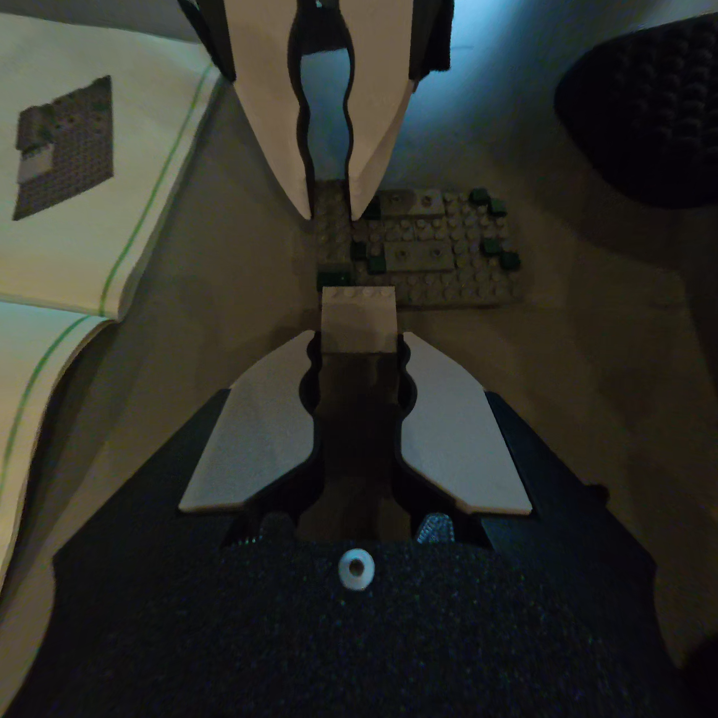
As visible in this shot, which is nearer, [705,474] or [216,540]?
[216,540]

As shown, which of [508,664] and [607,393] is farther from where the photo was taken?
[607,393]

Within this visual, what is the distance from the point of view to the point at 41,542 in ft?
0.41

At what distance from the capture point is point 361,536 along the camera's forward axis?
131 mm

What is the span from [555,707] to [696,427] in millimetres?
178

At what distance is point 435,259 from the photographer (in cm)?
15.1

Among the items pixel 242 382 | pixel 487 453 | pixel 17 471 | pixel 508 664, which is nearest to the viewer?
pixel 508 664

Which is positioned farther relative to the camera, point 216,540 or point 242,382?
point 242,382

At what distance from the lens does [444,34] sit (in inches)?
4.99

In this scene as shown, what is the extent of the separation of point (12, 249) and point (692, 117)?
1.245ft

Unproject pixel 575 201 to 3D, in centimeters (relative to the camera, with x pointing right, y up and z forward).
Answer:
(13.0, 9.4, 18.3)

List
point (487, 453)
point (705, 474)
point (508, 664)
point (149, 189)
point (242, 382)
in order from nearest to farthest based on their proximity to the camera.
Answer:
point (508, 664), point (487, 453), point (242, 382), point (705, 474), point (149, 189)

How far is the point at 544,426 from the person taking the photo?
0.15 m

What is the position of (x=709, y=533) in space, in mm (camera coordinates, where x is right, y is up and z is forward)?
(154, -77, 134)

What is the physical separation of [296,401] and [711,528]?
191 mm

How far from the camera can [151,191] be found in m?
0.17

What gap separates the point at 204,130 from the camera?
18.8 cm

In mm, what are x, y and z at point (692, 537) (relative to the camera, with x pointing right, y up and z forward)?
(146, -78, 134)

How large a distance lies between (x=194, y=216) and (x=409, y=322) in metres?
0.13

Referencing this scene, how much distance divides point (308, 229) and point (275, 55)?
70 millimetres

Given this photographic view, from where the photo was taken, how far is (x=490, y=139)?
194 millimetres

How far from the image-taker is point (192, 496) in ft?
0.21

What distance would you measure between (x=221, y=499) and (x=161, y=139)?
216 mm
